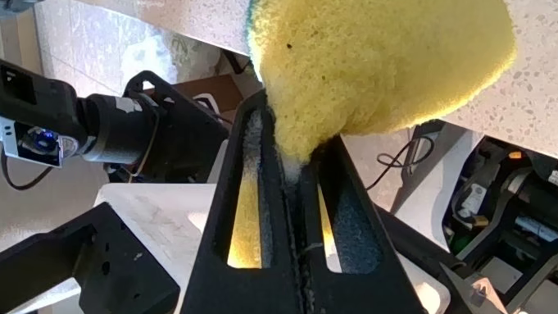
The range from the camera to the point at column 366, row 82 is 4.5in.
Between the bent yellow sponge @ column 378, row 0 and the point at column 514, row 184, the greater distance from the camera belongs to the point at column 514, row 184.
Relative to the camera, the point at column 181, row 245 sits at a depth of 12.9in.
The camera is separated from the point at column 508, row 233 by 41.4in.
In this photo, of the point at column 445, row 156 and the point at column 526, row 48, the one closer to the camera is the point at column 526, row 48.
From the viewpoint of this photo, the point at column 394, row 154 is 48.7in away.
